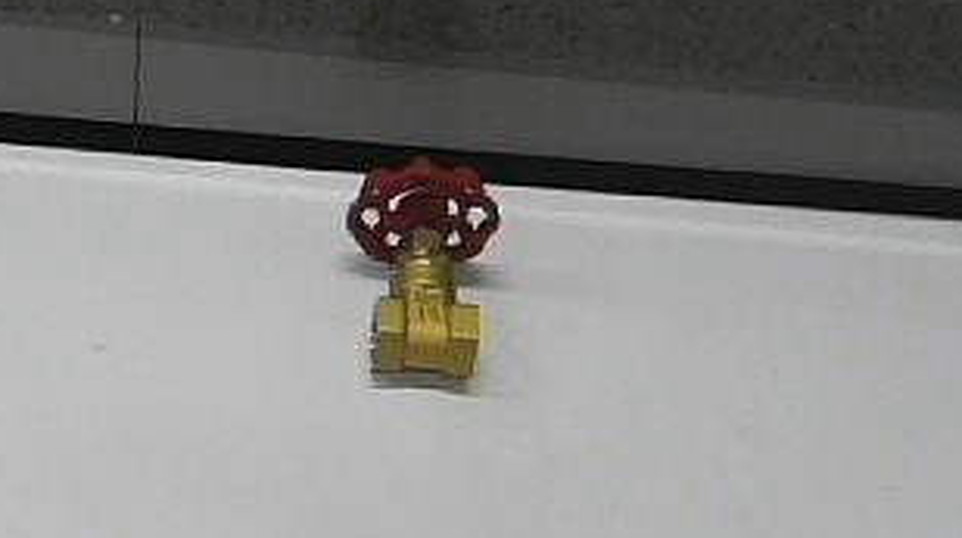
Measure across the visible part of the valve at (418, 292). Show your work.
Physical size ≈ 7.2 cm
Opposite edges: (413, 368), (429, 160)
Size in the image = √((429 − 413)² + (368 − 160)²) = 209 px
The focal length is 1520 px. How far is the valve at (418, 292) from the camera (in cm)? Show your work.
Depth = focal length × physical size ÷ size in the image = 1520 × 7.2 ÷ 209 = 52.4 cm
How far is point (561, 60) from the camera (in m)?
0.560
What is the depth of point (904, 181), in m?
0.595
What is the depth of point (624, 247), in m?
0.572
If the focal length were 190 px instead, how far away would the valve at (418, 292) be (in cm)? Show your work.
Depth = focal length × physical size ÷ size in the image = 190 × 7.2 ÷ 209 = 6.5 cm
